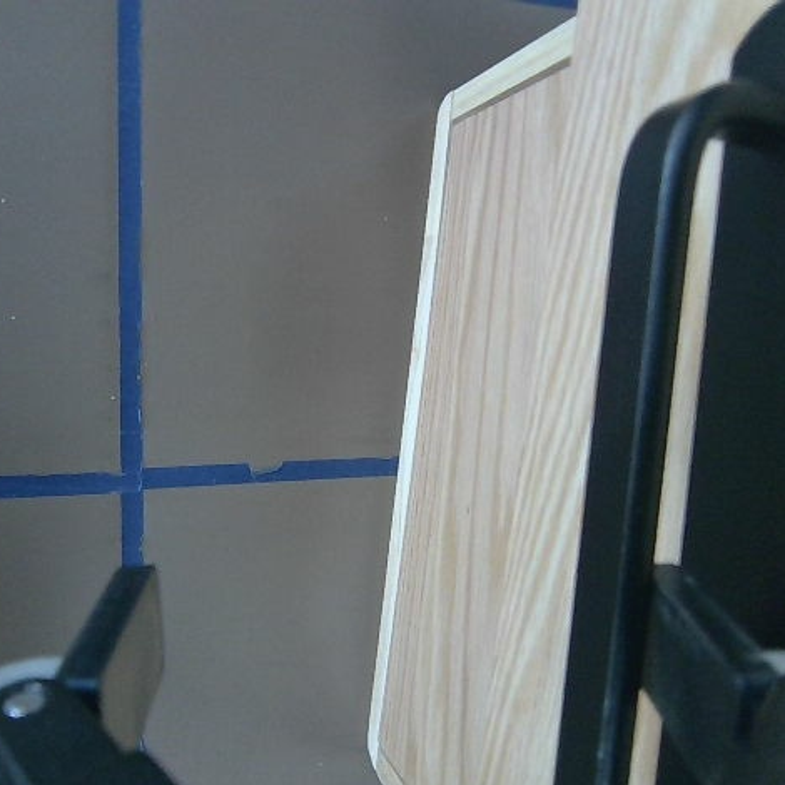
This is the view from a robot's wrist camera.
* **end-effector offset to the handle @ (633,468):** Right: 39 millimetres; up: 32 millimetres; back: 22 millimetres.
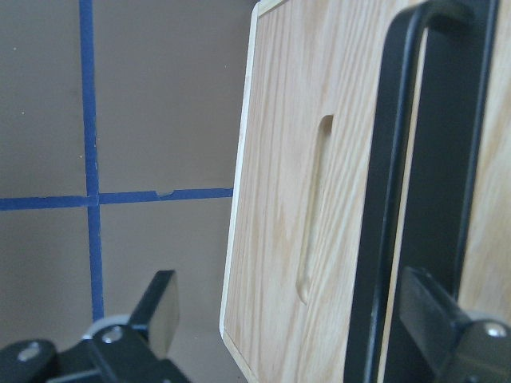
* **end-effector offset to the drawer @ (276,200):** Left: 3 millimetres; up: 3 millimetres; forward: 136 millimetres.
